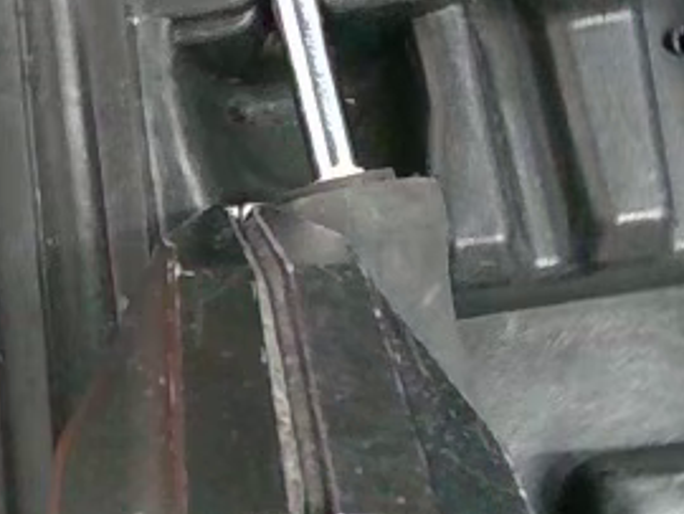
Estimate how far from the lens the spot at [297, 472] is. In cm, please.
Depth: 6.3 cm.
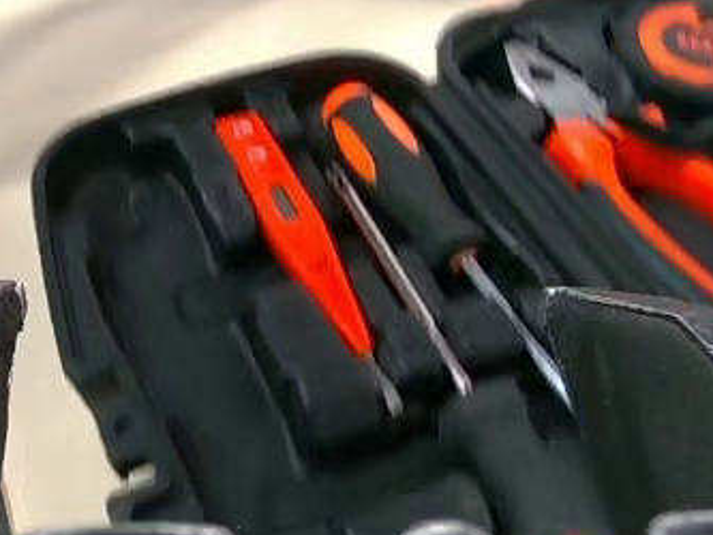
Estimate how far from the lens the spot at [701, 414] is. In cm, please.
Depth: 7.7 cm.
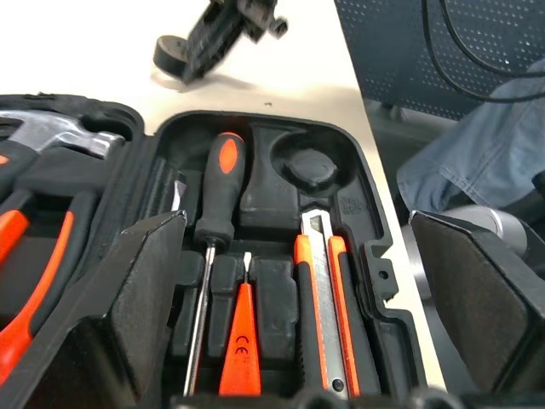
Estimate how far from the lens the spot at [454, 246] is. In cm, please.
Depth: 7.9 cm.
